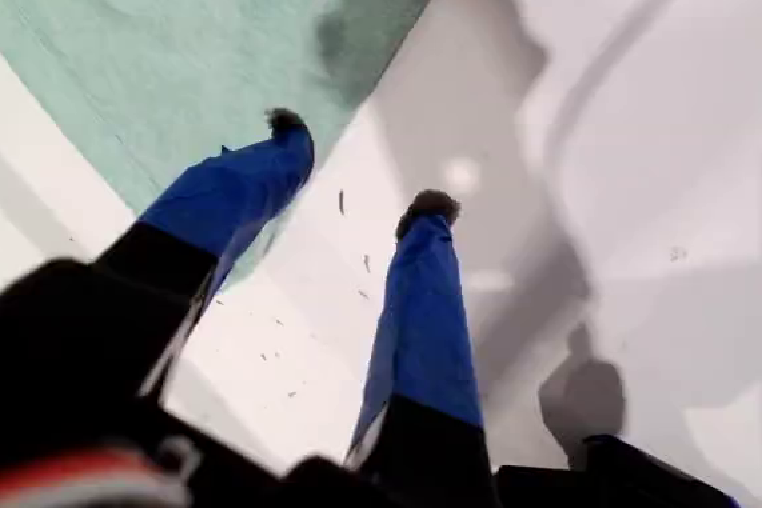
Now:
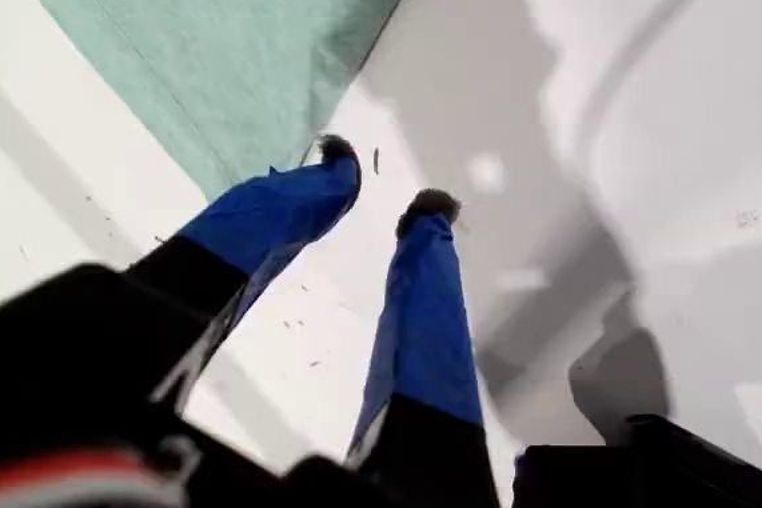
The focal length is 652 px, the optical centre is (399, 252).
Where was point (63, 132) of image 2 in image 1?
[45, 179]
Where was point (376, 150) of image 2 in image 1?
[342, 191]
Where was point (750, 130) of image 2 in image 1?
[678, 171]
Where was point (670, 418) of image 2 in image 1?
[623, 437]
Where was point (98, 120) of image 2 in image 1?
[77, 168]
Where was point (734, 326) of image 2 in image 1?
[678, 350]
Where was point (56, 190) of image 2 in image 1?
[39, 233]
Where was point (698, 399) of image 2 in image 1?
[650, 419]
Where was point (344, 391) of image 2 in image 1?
[321, 419]
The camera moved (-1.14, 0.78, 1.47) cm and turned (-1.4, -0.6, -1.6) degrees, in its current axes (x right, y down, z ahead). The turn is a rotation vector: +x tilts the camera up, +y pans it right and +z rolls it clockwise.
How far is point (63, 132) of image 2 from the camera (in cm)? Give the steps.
In image 1: (45, 179)
Lens distortion: small
Corrected for the turn = (45, 179) rotated by (1.4, 0.6, 1.6) degrees = (55, 154)
Parallax in y = 154 - 132 = 22 px
Pixels from centre = 154 - 252 = -98 px
Depth = (focal length * move down - pixels from centre * move ahead) / parallax = (652 * 0.78 - (-98) * 1.47) / 22 = (508.56 - (-144.06)) / 22 = 652.62 / 22 = 29.7 cm
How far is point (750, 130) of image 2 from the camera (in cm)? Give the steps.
In image 1: (678, 171)
Lens distortion: small
Corrected for the turn = (678, 171) rotated by (1.4, 0.6, 1.6) degrees = (689, 162)
Parallax in x = 689 - 750 = -61 px
Pixels from centre = 689 - 399 = 290 px
Depth = (focal length * move right - pixels from centre * move ahead) / parallax = (652 * (-1.14) - 290 * 1.47) / (-61) = (-743.28 - 426.3) / (-61) = -1169.58 / (-61) = 19.2 cm
